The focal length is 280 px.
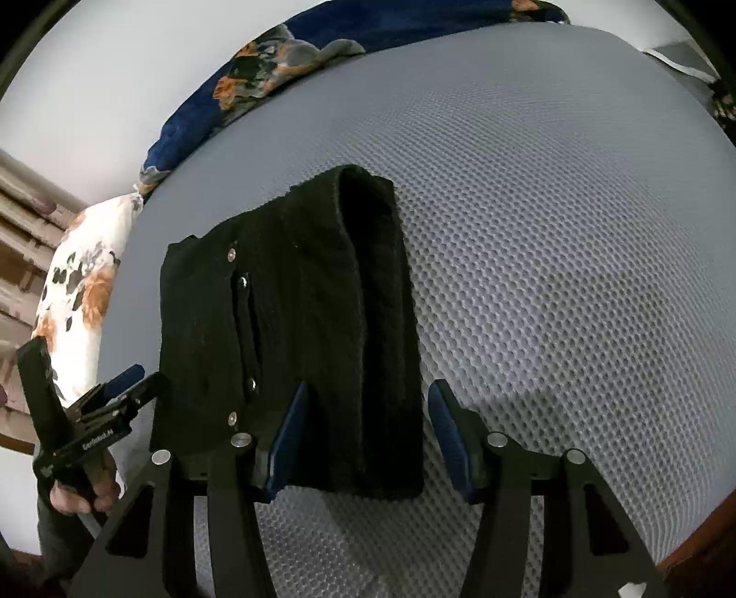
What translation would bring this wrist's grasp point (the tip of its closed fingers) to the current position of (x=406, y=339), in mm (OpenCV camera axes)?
(20, -22, 19)

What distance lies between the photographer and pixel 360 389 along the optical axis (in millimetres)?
122

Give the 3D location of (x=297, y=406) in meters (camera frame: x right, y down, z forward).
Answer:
(-0.026, 0.035, 0.099)

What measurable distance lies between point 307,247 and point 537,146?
7.41 inches

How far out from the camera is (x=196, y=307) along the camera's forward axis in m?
0.20

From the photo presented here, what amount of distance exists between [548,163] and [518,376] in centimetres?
15.3

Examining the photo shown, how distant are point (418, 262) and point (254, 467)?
0.14m

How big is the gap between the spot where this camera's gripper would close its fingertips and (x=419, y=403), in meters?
0.03

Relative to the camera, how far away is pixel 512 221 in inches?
6.17

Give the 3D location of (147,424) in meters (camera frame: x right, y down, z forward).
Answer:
(-0.279, 0.143, 0.260)

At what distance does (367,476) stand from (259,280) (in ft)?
0.41

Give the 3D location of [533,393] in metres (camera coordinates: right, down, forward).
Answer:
(0.086, 0.042, 0.125)

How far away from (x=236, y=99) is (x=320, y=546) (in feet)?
2.12

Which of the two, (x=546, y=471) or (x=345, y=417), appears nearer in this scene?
(x=546, y=471)

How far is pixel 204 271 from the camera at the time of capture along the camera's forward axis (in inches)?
7.83

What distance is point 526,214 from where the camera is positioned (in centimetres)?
15.3

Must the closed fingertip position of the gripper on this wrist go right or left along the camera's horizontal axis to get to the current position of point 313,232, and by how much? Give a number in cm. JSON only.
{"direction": "left", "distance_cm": 2.9}

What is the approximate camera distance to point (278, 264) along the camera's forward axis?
0.16 m

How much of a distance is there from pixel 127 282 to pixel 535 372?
66.6cm

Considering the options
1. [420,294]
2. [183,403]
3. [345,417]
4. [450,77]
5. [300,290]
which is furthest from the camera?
[450,77]

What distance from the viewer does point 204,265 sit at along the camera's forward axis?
0.20 m

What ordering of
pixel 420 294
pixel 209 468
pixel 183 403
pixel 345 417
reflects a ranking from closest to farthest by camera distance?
pixel 209 468
pixel 345 417
pixel 420 294
pixel 183 403

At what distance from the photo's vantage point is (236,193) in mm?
306

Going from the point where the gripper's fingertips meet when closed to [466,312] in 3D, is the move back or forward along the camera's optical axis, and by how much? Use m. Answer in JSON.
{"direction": "forward", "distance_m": 0.024}

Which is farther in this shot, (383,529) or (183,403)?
(183,403)

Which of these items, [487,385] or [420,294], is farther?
[420,294]

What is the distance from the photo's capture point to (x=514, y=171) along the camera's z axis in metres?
0.16
